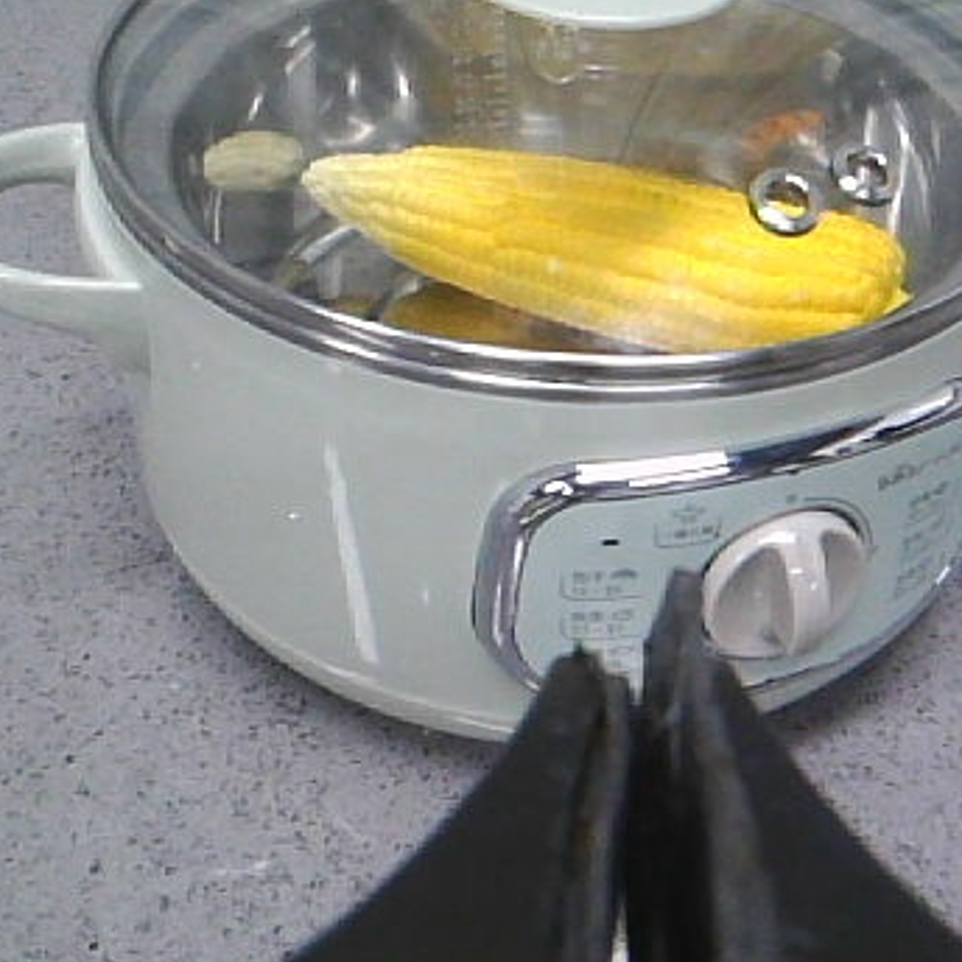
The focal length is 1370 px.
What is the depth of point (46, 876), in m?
0.324
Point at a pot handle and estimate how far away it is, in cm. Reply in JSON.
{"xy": [96, 306], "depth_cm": 29.6}
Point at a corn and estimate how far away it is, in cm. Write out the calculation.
Pixel: (616, 250)
Opposite edges: (584, 328), (619, 166)
Apparent size = √((619 - 584)² + (328 - 166)²) = 166 px
Real size ≈ 4.8 cm
Depth = focal length × real size / apparent size = 1370 × 4.8 / 166 = 39.6 cm
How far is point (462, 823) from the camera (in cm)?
8.9
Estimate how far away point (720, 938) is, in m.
0.079
